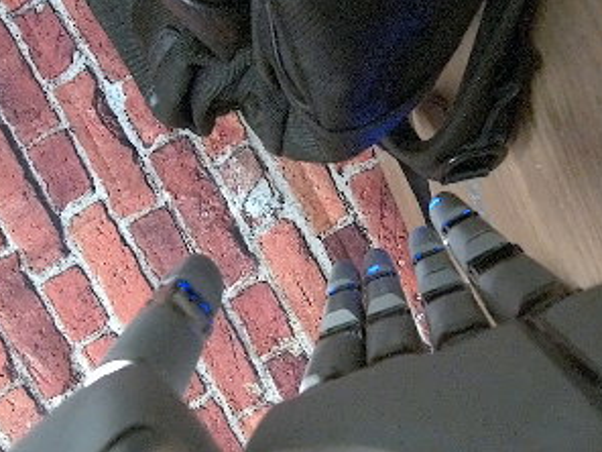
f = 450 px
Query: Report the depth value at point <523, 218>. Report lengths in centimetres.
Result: The depth is 26.7 cm.
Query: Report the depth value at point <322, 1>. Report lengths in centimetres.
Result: The depth is 9.4 cm.
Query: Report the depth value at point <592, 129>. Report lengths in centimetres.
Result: The depth is 18.0 cm.
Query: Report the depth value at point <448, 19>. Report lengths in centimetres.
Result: The depth is 12.3 cm.
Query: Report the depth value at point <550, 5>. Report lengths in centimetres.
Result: The depth is 17.9 cm.
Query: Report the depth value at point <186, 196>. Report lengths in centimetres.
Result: The depth is 60.7 cm.
